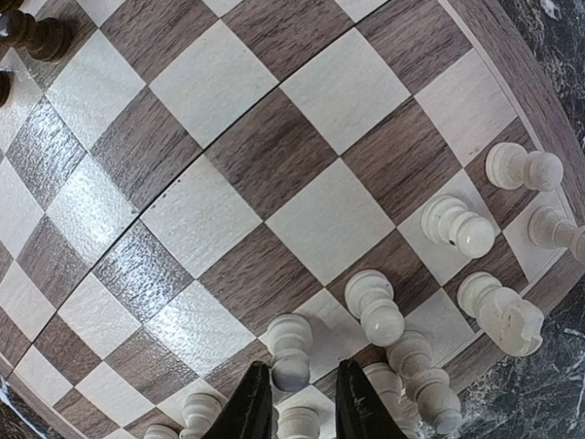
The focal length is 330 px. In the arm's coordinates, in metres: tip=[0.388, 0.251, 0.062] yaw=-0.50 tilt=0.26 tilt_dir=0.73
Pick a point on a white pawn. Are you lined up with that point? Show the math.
White pawn: pixel (368, 293)
Where the gripper would land: (303, 375)
Error right in the picture: about 0.021 m
Error up in the picture: about 0.024 m
Picture right, in the arm's axes = (cos(yaw), sin(yaw)) = (cos(-0.50), sin(-0.50)) = (0.878, -0.479)
Picture up, in the arm's axes = (-sin(yaw), cos(yaw)) = (0.479, 0.878)
Move = error right * picture right + error up * picture up = 0.021 * (0.878, -0.479) + 0.024 * (0.479, 0.878) = (0.030, 0.011) m
Goal = tip + move = (0.388, 0.251) + (0.030, 0.011) = (0.418, 0.262) m
Length of the move = sqrt(0.030^2 + 0.011^2) = 0.032 m
Lined up (within 0.02 m)? 0.032 >= 0.02, so no
